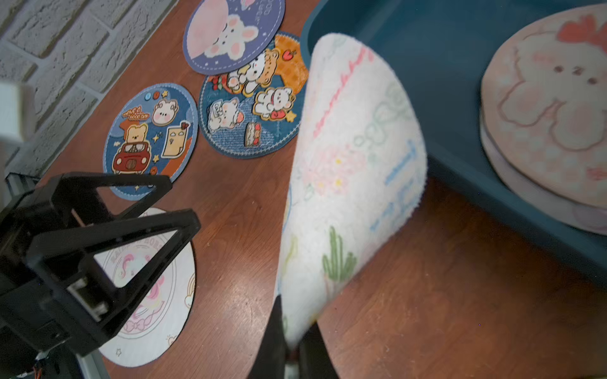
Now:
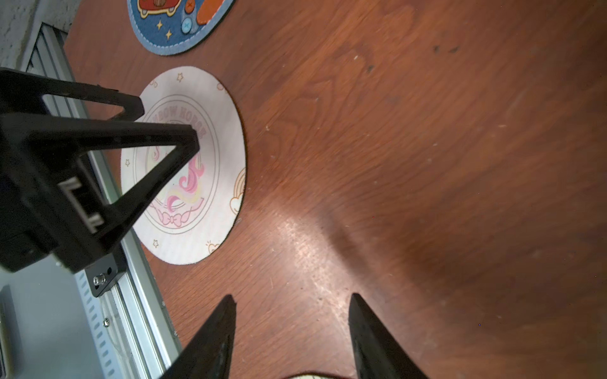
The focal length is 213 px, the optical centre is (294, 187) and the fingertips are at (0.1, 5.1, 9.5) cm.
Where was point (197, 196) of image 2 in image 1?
[159, 300]
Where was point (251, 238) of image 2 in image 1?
[202, 324]
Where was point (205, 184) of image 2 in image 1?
[164, 290]
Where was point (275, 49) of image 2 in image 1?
[209, 197]
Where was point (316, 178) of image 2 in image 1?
[240, 271]
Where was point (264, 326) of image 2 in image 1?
out of view
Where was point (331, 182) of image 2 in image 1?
[249, 272]
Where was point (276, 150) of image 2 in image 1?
[215, 257]
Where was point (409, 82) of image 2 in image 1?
[278, 214]
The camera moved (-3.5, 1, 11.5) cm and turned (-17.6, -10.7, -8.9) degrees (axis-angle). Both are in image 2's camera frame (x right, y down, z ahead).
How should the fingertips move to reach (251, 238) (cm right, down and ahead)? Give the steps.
Same point in image 1: (202, 324)
Lens distortion: small
Corrected for the turn = (202, 324) rotated by (17.6, 10.7, 8.9) degrees = (242, 230)
Parallax in x = 242 - 251 = -9 px, too small to triangulate
Estimated depth ≈ 16.7 cm
Right of the camera ≈ -3.4 cm
Down from the camera ≈ 3.8 cm
Offset = (right, down, depth) - fingertips = (-3.4, 3.8, 16.7) - (0.1, 5.1, 9.5) = (-3.5, -1.3, 7.2) cm
Would the fingertips close on that exact spot? no
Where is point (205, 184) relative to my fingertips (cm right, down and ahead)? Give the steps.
Same point in image 1: (164, 290)
Lens distortion: small, but non-square pixels can throw off triangulation
Estimated depth ≈ 18.5 cm
Right of the camera = (x - centre x) · depth / focal length = (205 - 294) · 18.5 / 213 = -7.7 cm
Down from the camera = (y - centre y) · depth / focal length = (184 - 187) · 18.5 / 213 = -0.3 cm
Offset = (right, down, depth) - fingertips = (-7.7, -0.3, 18.5) - (0.1, 5.1, 9.5) = (-7.8, -5.4, 9.0) cm
Would the fingertips close on that exact spot? no
